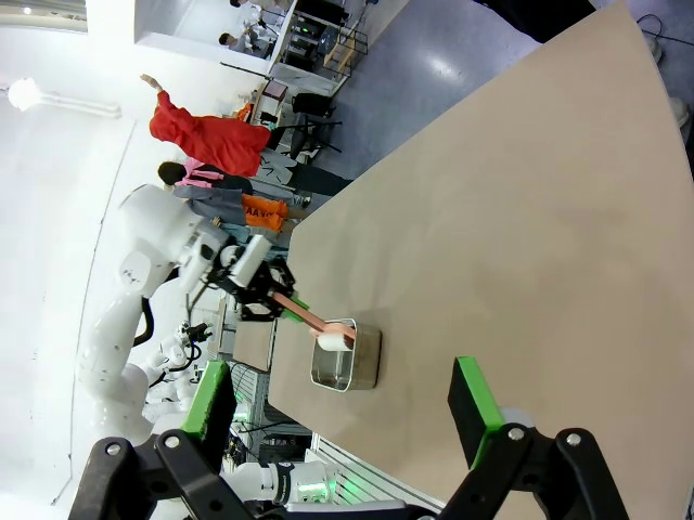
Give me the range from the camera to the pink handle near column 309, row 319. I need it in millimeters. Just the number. 666
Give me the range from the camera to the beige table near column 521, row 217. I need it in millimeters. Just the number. 436
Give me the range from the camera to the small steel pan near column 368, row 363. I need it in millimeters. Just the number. 631
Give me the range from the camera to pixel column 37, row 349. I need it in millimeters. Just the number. 3643
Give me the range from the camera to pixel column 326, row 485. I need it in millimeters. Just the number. 978
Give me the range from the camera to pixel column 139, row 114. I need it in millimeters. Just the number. 4454
